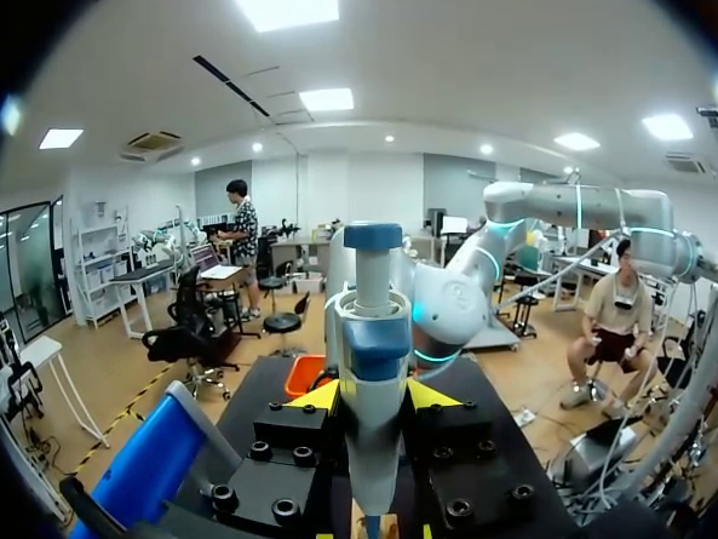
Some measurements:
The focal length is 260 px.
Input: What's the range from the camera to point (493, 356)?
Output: Estimated at 1.99 meters.
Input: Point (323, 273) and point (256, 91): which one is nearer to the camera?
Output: Closer: point (256, 91)
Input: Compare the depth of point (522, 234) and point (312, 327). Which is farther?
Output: That's point (312, 327).
